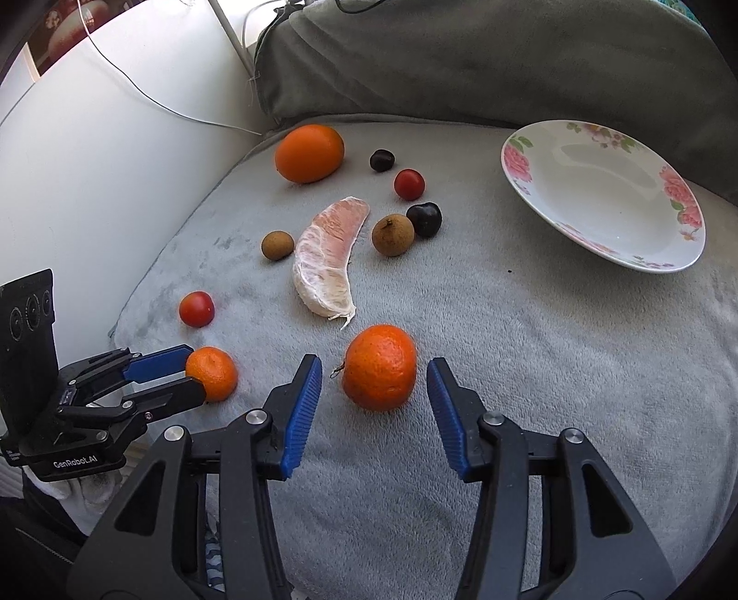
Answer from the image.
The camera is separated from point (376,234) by 18.5 centimeters.
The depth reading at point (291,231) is 25.0 centimeters.
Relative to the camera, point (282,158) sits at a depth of 26.6 centimeters.
